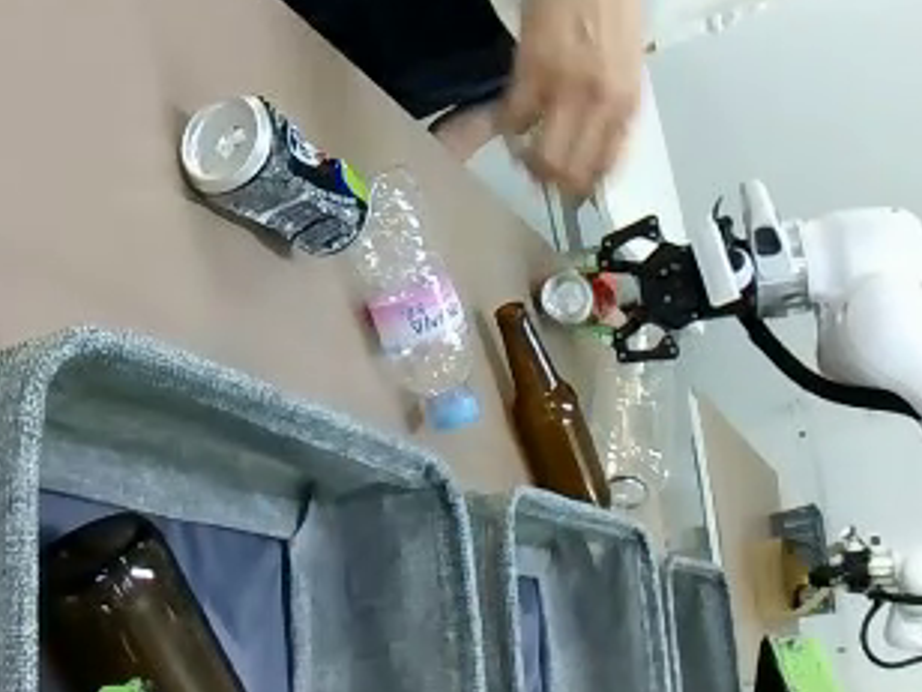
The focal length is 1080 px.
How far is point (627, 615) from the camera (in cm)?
78.9
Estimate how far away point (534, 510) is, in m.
0.634
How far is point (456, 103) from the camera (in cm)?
89.7
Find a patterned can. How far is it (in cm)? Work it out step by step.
Position in the image: (249, 157)
Edges: (238, 220), (304, 138)
Span in the image = √((304 - 238)² + (220 - 138)²) = 105 px
Real span ≈ 5.3 cm
Distance = focal length · real span / span in the image = 1080 · 5.3 / 105 = 54.5 cm
